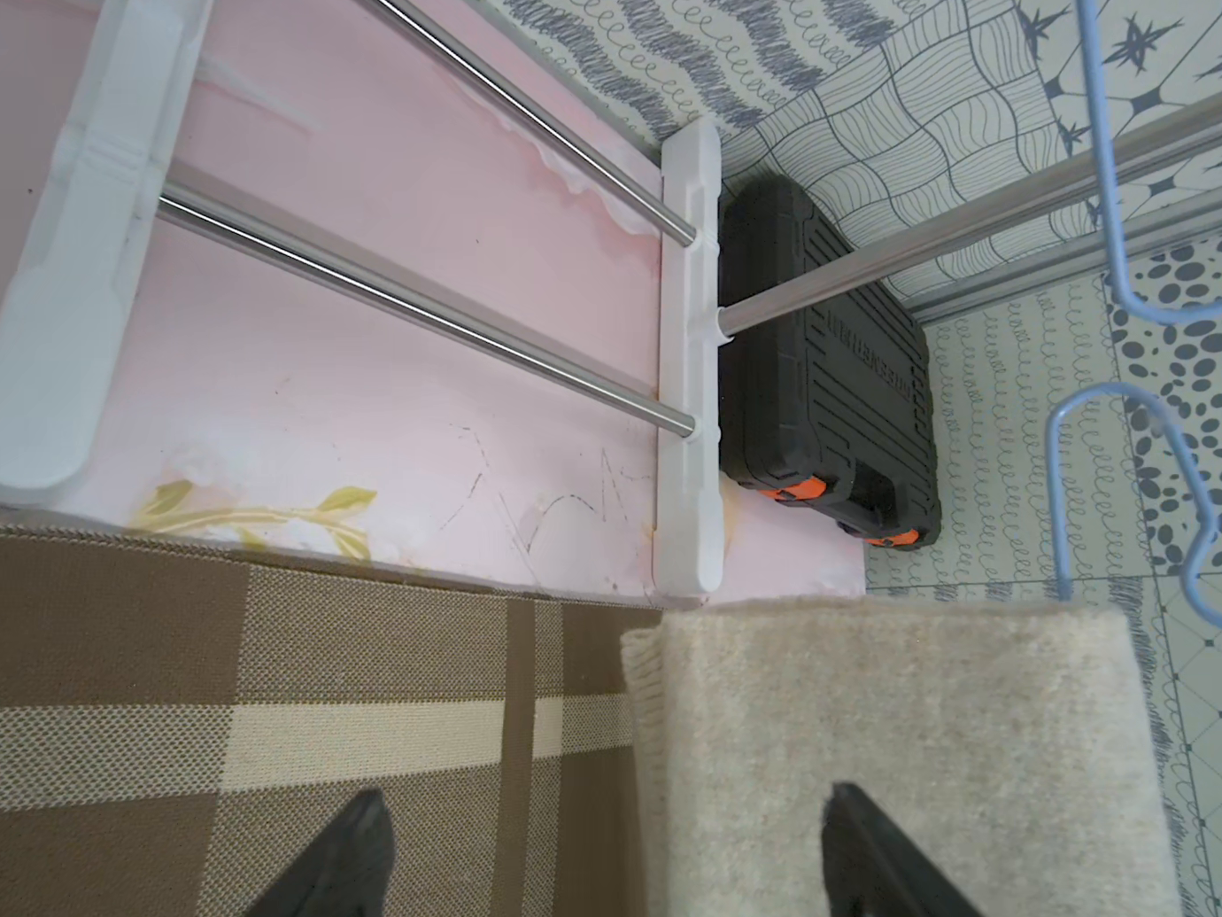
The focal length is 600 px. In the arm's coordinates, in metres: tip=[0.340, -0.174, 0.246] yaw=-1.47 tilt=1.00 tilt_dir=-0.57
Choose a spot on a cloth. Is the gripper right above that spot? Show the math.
Cloth: pixel (79, 726)
Spot straight below the gripper: (240, 710)
Offset right in the picture ~ -0.051 m
Offset up in the picture ~ -0.002 m
Picture right, in the arm's axes = (cos(yaw), sin(yaw)) = (cos(-1.47), sin(-1.47)) = (0.101, -0.995)
Picture up, in the arm's axes = (-sin(yaw), cos(yaw)) = (0.995, 0.101)
Move = offset right * picture right + offset up * picture up = -0.051 * (0.101, -0.995) + (-0.002) * (0.995, 0.101) = (-0.007, 0.051) m
Target = tip + move = (0.340, -0.174) + (-0.007, 0.051) = (0.333, -0.123) m
Length of the move = sqrt((-0.007)**2 + 0.051**2) = 0.051 m
Lined up (within 0.02 m)? 0.051 >= 0.02, so no
